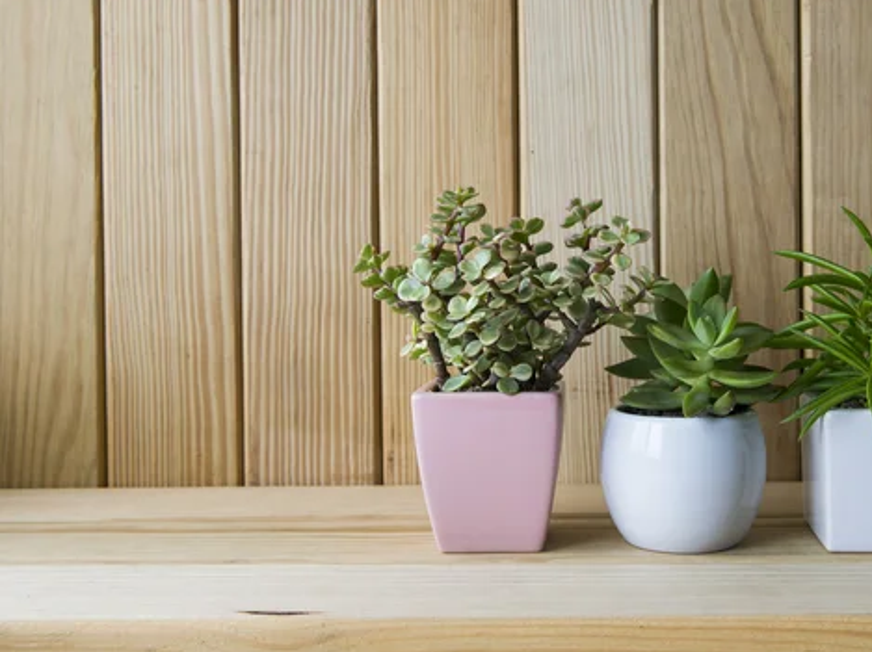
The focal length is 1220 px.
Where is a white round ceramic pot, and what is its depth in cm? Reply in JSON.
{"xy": [683, 480], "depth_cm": 62.5}
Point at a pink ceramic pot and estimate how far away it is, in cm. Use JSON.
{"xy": [488, 469], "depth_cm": 63.5}
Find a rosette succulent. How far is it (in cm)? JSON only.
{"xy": [694, 353], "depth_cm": 64.7}
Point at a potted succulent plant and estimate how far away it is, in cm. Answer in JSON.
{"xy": [501, 359], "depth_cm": 63.8}
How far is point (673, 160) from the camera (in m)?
0.756
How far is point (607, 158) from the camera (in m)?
0.757
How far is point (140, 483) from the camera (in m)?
0.770
